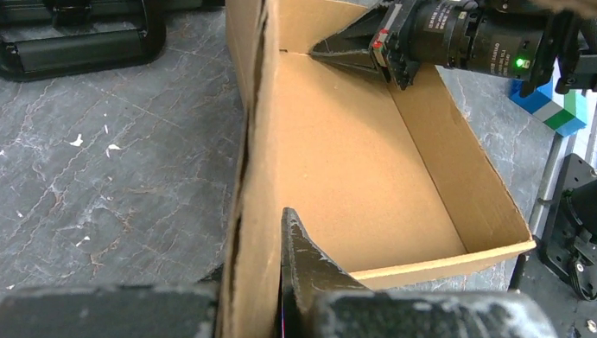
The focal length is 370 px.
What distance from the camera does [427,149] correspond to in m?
0.38

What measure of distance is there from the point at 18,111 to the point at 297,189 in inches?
8.46

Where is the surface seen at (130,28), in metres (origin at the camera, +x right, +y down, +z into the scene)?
(-0.152, -0.127, 0.331)

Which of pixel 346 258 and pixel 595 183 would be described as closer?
pixel 346 258

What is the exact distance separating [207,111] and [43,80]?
0.417 feet

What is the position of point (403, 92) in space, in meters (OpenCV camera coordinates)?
(0.111, -0.082, 0.401)

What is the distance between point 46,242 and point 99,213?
3.5cm

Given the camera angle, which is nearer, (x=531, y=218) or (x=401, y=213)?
(x=401, y=213)

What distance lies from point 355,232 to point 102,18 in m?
0.28

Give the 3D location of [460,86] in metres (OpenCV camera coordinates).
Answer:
(0.212, -0.107, 0.495)

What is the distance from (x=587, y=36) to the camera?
0.904 ft

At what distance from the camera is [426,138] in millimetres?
375

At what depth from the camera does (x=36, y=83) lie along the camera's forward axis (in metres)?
0.28

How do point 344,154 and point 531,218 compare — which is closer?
point 344,154

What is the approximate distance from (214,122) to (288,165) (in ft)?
0.25

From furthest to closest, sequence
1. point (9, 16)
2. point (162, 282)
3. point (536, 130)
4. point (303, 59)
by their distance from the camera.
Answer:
1. point (536, 130)
2. point (303, 59)
3. point (9, 16)
4. point (162, 282)

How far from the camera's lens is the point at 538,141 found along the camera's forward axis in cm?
50.1

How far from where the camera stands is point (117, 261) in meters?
0.24

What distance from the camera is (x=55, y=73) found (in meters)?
0.28

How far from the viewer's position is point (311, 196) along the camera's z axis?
306 millimetres

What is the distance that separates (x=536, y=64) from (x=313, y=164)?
7.52 inches

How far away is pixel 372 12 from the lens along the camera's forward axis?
0.37 m

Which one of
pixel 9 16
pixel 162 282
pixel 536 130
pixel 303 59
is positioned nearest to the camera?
pixel 162 282
